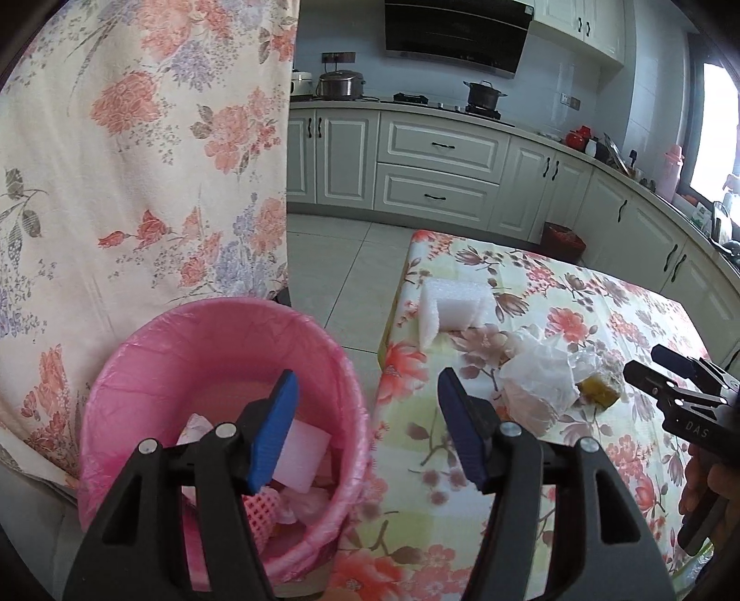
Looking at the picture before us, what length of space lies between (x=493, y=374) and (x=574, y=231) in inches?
68.97

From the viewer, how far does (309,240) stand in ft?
5.324

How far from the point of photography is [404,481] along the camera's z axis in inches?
7.98

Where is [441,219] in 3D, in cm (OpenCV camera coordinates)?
(45.6, -52.4, 167.3)

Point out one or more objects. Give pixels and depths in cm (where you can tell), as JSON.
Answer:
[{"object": "white foam block", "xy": [456, 308], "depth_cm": 30.3}, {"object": "yellow-brown scrap", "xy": [598, 391], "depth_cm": 24.3}, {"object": "floral curtain", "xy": [138, 162]}, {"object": "pink-lined trash bin", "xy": [222, 352], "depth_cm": 27.1}]

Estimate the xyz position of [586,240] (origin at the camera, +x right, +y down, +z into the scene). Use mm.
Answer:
(1308, -385, 1308)

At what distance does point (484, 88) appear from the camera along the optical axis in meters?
1.242

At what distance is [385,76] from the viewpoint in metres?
1.539

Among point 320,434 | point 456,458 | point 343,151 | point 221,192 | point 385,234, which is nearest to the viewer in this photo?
point 456,458

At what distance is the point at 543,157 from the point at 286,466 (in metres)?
1.785

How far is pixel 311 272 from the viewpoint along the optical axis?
1.403 m

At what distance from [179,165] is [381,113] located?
1.412 m

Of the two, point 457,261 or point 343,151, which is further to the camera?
point 343,151

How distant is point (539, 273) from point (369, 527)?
46.0cm

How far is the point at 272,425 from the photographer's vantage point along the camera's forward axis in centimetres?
8.5

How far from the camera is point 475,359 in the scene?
0.299 m

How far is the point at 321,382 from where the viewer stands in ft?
0.839

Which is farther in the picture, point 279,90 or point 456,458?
point 279,90
